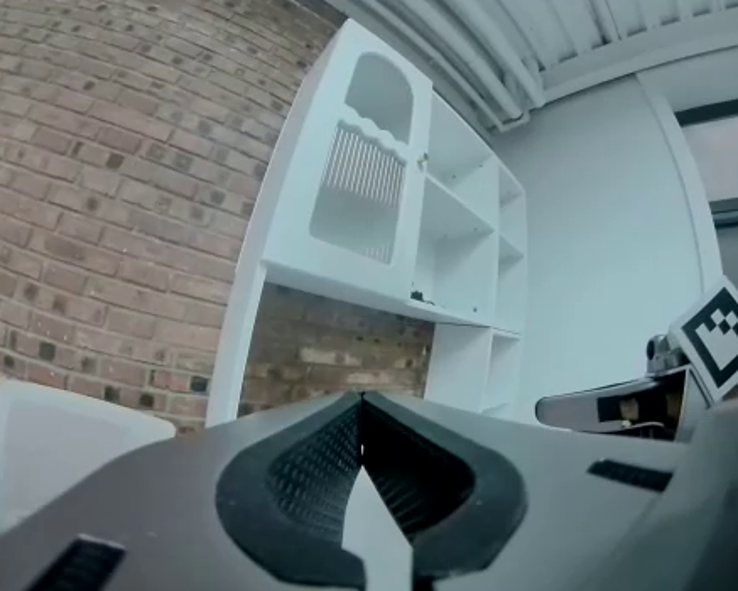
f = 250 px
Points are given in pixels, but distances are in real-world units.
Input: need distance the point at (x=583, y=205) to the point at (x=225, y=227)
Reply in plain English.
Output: Straight-line distance, the point at (x=583, y=205) to the point at (x=225, y=227): 156.5 cm.
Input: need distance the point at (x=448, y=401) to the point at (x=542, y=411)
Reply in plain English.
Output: Straight-line distance, the point at (x=448, y=401) to the point at (x=542, y=411): 71.4 cm.
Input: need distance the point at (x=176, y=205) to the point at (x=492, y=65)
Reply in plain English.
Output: Straight-line distance, the point at (x=176, y=205) to the point at (x=492, y=65): 189.0 cm.
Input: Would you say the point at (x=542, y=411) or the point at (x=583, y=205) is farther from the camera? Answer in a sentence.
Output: Of the two, the point at (x=542, y=411) and the point at (x=583, y=205), the farther is the point at (x=583, y=205).
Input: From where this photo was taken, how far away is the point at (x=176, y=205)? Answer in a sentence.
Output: Looking through the camera, the point at (x=176, y=205) is about 50.3 cm away.
